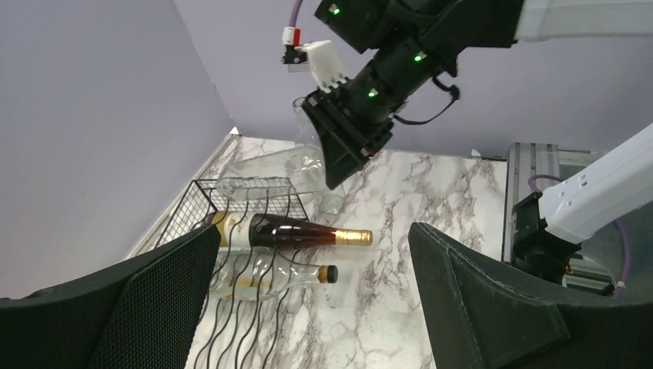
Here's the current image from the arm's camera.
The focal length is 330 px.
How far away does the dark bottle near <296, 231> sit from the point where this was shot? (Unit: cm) Depth: 60.3 cm.
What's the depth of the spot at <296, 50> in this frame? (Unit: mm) Its depth is about 370 mm.
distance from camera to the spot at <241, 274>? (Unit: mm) Close to 601 mm.
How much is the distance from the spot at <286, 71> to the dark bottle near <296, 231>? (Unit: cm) Around 40.9 cm.
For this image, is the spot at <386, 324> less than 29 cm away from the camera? nope
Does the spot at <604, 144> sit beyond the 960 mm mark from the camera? nope
